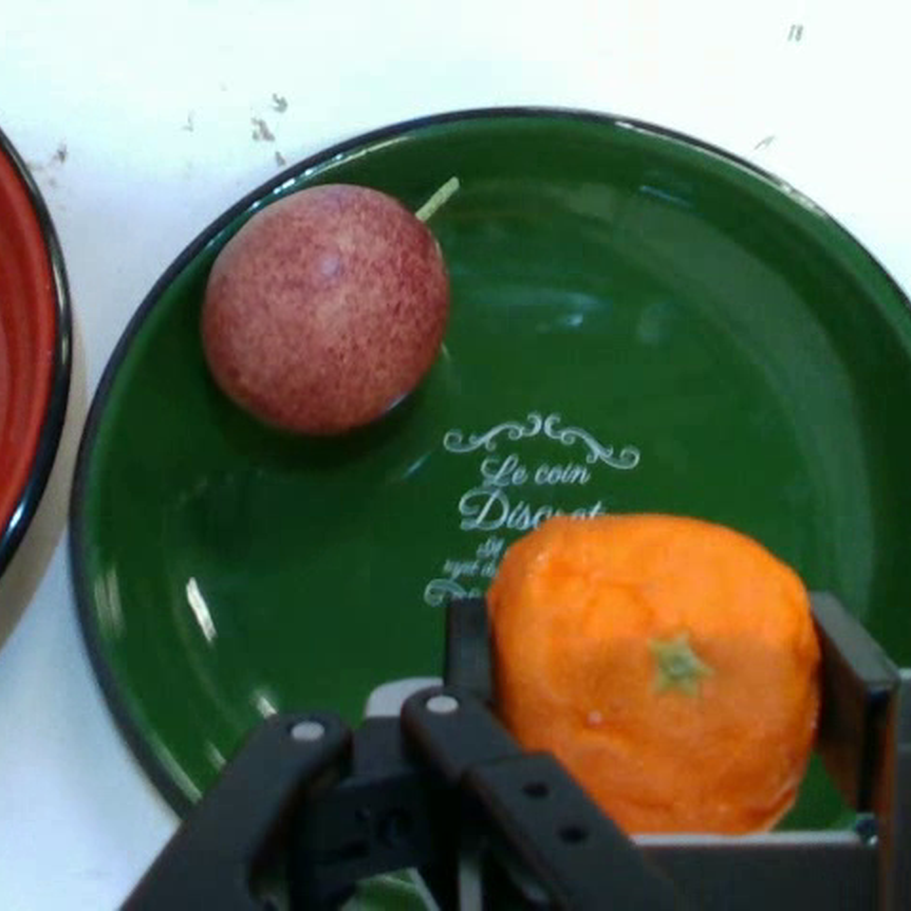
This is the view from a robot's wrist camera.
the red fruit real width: 6.5 cm
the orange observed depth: 15.4 cm
